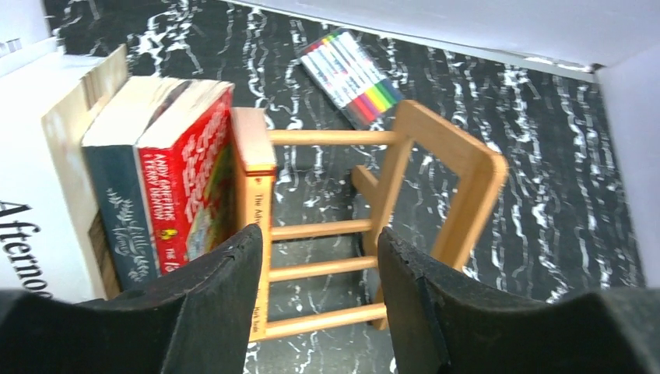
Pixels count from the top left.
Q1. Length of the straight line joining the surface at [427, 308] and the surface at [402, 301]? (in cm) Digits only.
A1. 2.3

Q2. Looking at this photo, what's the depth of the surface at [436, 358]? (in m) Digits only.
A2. 0.072

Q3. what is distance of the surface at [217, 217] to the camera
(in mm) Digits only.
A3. 276

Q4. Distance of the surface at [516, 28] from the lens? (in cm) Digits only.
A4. 59.1

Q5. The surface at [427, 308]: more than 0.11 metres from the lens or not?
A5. no

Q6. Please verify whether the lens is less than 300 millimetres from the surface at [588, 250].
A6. no

